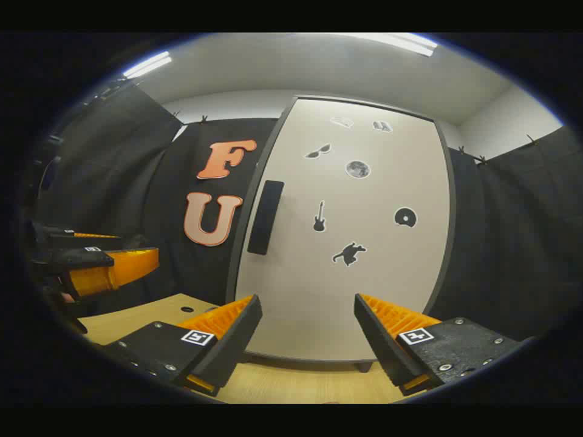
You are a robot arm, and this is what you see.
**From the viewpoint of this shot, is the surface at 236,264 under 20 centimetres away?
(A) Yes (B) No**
(B)

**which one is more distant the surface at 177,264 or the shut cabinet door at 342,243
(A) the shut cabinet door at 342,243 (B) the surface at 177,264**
(B)

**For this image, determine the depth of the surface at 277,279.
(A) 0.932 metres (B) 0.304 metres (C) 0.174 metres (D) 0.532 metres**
(B)

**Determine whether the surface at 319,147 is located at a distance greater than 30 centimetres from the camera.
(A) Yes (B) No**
(A)

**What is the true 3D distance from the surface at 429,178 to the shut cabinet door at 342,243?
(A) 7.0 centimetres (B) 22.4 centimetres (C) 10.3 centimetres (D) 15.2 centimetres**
(B)

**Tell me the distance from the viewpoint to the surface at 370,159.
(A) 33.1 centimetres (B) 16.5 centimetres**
(A)

